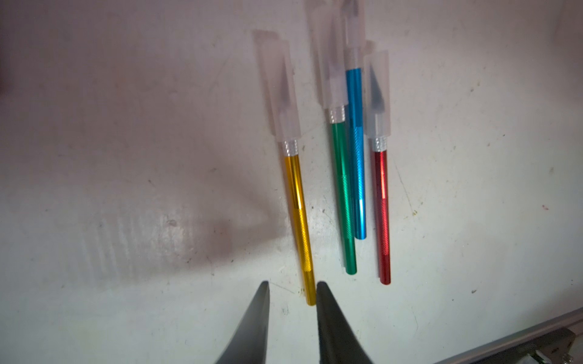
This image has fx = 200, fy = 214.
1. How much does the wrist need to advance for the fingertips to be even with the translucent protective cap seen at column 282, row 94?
0.045 meters
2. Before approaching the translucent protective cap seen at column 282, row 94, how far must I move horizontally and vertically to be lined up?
left: 0.005 meters, up: 0.077 meters
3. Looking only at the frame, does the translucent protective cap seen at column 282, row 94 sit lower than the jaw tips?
no
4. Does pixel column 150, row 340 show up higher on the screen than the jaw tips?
no
